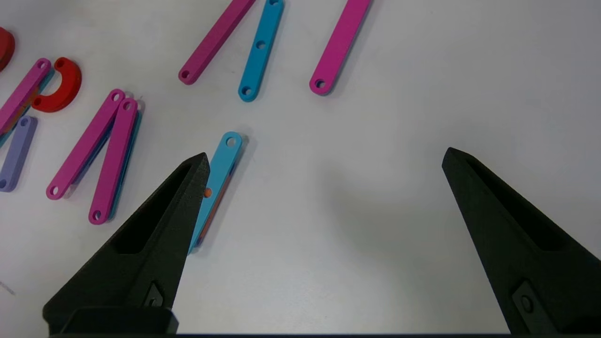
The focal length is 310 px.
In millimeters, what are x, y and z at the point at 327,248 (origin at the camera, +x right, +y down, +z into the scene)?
(20, 62, 249)

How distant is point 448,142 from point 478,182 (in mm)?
165

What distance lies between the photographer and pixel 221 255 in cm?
26.6

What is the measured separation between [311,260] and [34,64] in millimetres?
409

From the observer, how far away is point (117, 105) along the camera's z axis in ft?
1.025

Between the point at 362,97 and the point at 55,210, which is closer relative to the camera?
the point at 362,97

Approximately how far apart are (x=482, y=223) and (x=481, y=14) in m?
0.256

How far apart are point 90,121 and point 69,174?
0.063 m

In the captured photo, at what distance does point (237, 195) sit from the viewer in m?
0.276

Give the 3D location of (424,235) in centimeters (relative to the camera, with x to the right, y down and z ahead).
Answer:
(9.5, 4.9, 23.7)

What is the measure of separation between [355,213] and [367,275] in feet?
0.161

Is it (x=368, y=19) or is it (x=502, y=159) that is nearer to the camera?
(x=502, y=159)

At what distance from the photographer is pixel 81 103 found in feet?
1.113

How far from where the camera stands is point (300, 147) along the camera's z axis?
0.275 metres

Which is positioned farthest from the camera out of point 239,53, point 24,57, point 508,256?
point 24,57

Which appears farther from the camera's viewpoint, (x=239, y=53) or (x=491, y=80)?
(x=239, y=53)

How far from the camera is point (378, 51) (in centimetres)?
28.2

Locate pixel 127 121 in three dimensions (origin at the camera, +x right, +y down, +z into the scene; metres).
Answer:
(-0.176, -0.051, 0.305)

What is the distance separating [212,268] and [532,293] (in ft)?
0.781

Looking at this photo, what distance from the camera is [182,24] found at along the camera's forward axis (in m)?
0.337

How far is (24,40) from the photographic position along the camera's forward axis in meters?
0.382

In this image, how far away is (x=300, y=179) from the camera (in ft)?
0.878

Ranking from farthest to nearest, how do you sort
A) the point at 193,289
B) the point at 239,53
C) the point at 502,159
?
the point at 239,53
the point at 193,289
the point at 502,159
